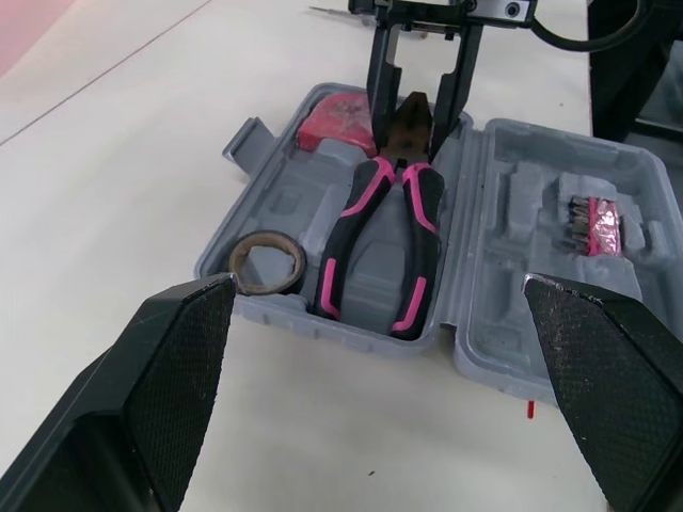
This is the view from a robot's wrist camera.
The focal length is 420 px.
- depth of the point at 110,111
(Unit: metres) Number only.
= 0.318
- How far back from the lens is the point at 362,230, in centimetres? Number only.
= 24.3
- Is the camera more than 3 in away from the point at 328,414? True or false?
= True
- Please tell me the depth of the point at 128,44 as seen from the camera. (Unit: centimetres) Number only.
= 38.6
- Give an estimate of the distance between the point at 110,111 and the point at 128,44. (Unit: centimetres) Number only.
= 11.2
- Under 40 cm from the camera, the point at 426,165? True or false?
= True
